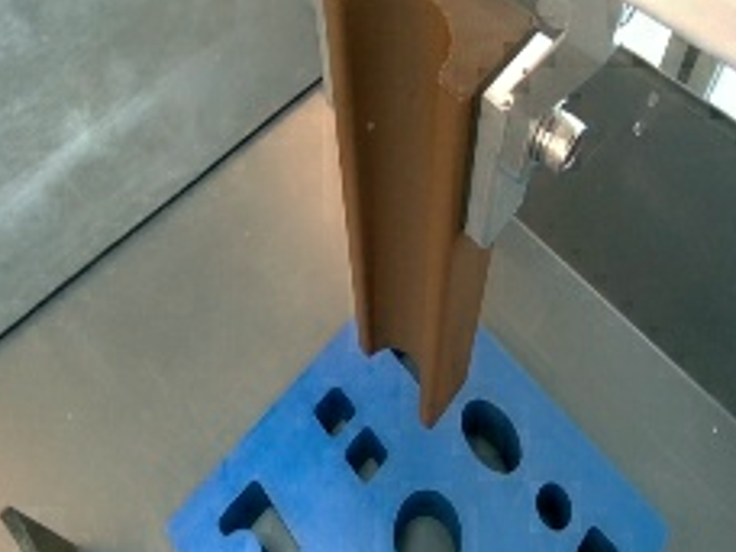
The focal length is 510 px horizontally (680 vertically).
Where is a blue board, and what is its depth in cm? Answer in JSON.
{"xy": [340, 524], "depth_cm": 31.7}
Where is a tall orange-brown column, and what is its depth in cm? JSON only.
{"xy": [414, 37], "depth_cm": 12.9}
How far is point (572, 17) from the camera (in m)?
0.099
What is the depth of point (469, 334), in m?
0.190
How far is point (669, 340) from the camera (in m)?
0.410
